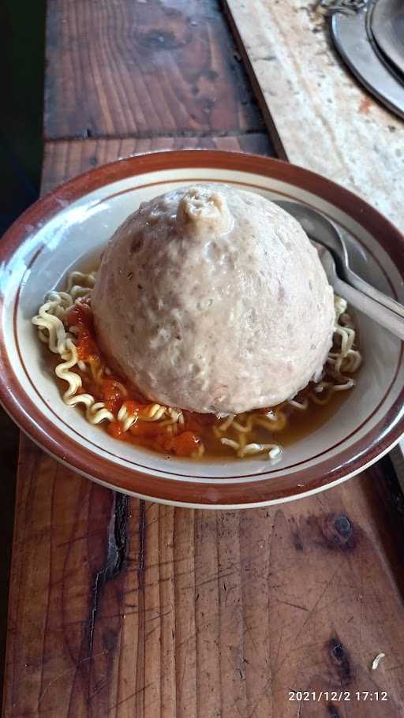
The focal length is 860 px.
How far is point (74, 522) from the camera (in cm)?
41.6
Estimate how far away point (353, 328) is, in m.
0.493
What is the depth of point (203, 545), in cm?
41.4
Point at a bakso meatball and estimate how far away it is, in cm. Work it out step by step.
Location: (212, 302)
Edge pixels: (106, 250), (326, 354)
Apparent span = sqrt((326 - 106)^2 + (354 - 250)^2) = 243 px
True span: about 11.8 cm
Depth = focal length * true span / apparent span = 860 * 11.8 / 243 = 41.8 cm
